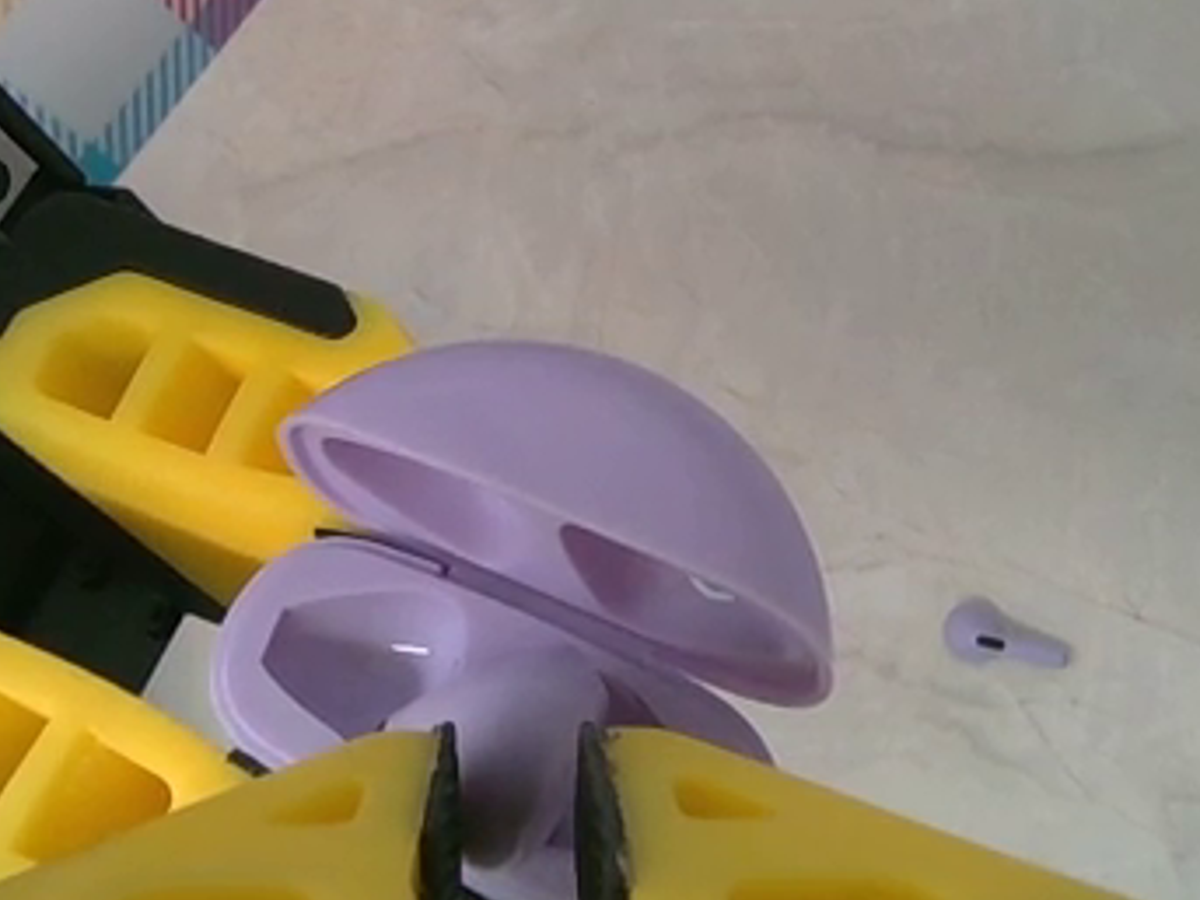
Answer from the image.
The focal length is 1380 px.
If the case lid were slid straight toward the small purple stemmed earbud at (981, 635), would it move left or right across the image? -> right
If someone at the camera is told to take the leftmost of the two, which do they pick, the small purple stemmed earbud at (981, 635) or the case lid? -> the case lid
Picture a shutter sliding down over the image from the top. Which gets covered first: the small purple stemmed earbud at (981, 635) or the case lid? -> the case lid
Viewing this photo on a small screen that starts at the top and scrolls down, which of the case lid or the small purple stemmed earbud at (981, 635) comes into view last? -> the small purple stemmed earbud
